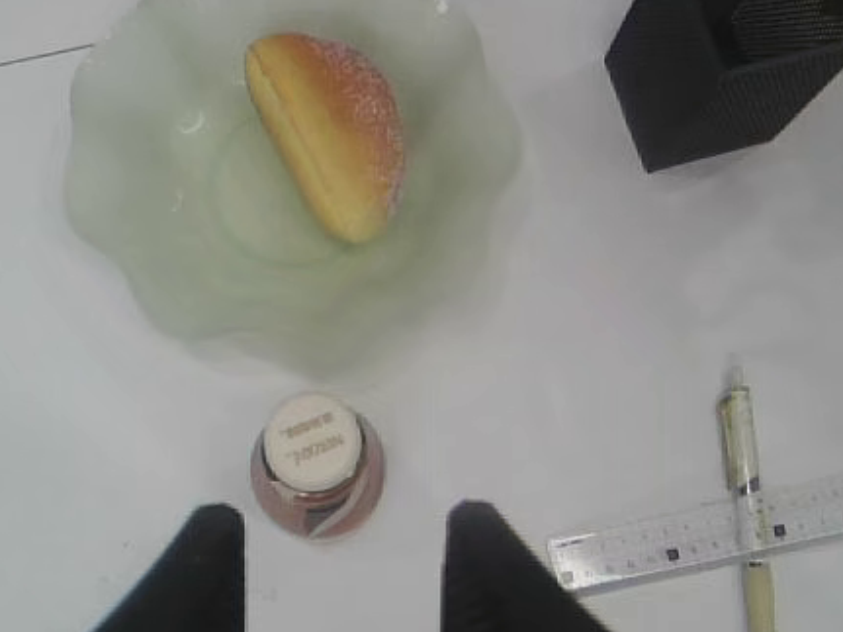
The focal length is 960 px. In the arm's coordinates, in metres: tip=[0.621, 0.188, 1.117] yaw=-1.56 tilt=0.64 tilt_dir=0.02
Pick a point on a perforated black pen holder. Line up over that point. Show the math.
Perforated black pen holder: pixel (722, 96)
Where the gripper would land: (341, 584)
Offset right in the picture ~ 0.168 m
Offset up in the picture ~ 0.210 m
Picture right, in the arm's axes = (cos(yaw), sin(yaw)) = (cos(-1.56), sin(-1.56)) = (0.011, -1.000)
Picture up, in the arm's axes = (-sin(yaw), cos(yaw)) = (1.000, 0.011)
Move = offset right * picture right + offset up * picture up = 0.168 * (0.011, -1.000) + 0.210 * (1.000, 0.011) = (0.212, -0.166) m
Target = tip + move = (0.621, 0.188) + (0.212, -0.166) = (0.833, 0.022) m
Length of the move = sqrt(0.212**2 + (-0.166)**2) = 0.269 m
Already lined up (within 0.02 m)? 0.269 >= 0.02, so no
